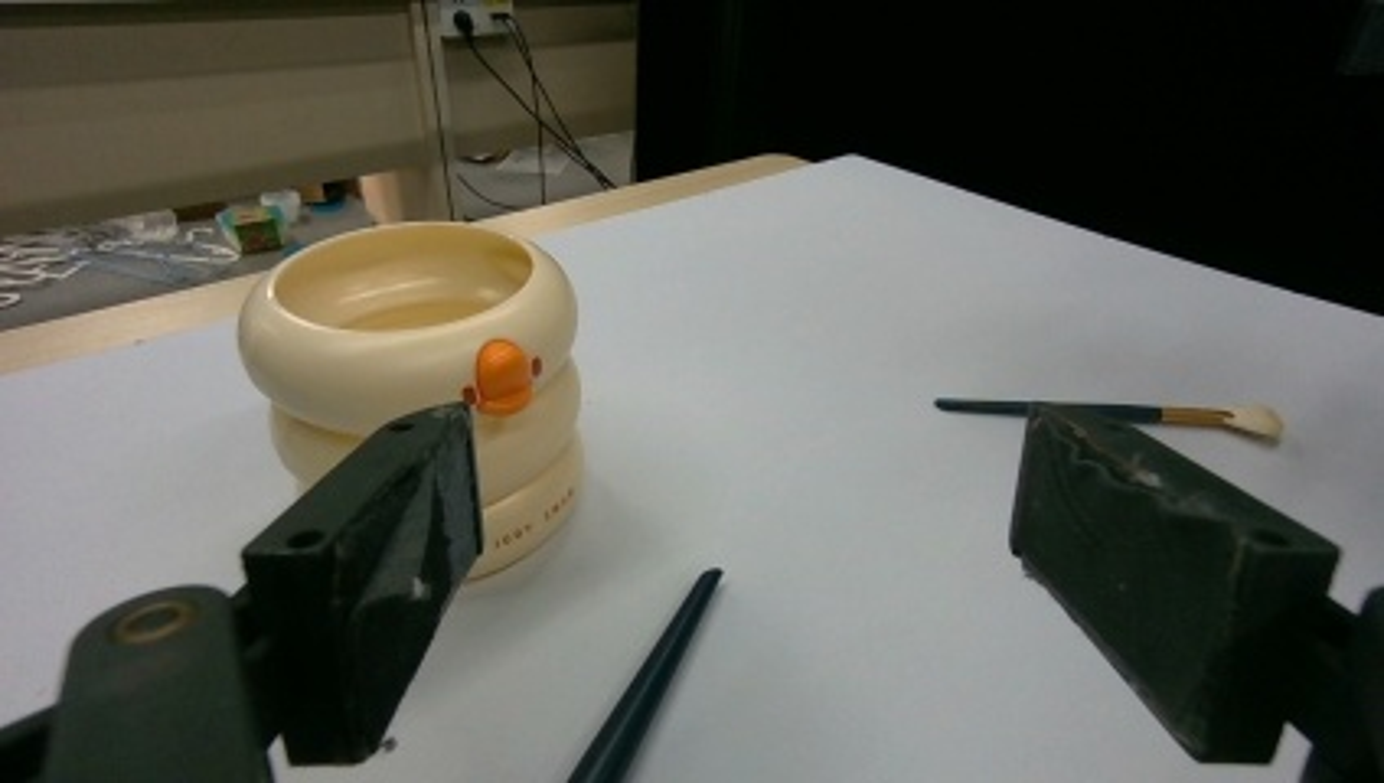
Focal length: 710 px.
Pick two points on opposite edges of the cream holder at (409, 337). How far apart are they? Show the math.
Actual size ≈ 9.2 cm
Edges: (271, 406), (578, 394)
Apparent size = √((578 − 271)² + (406 − 394)²) = 307 px
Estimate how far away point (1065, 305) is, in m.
0.45
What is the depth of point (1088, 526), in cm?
8.1
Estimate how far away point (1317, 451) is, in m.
0.33
